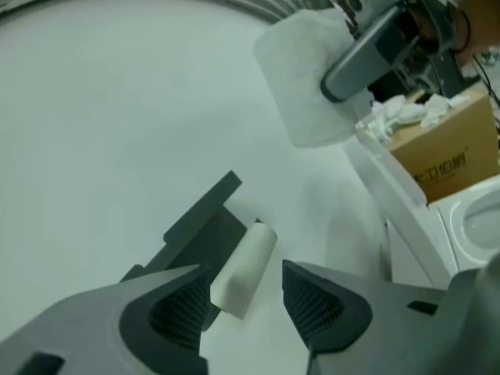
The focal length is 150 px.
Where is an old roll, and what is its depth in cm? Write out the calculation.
Position in the image: (241, 267)
Edge pixels: (227, 260), (263, 276)
Apparent span = √((263 - 227)² + (276 - 260)²) = 39 px
Actual span ≈ 4.6 cm
Depth = focal length · actual span / apparent span = 150 · 4.6 / 39 = 17.7 cm
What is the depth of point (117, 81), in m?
0.233
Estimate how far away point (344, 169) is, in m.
0.578
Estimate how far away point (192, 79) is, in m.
0.346
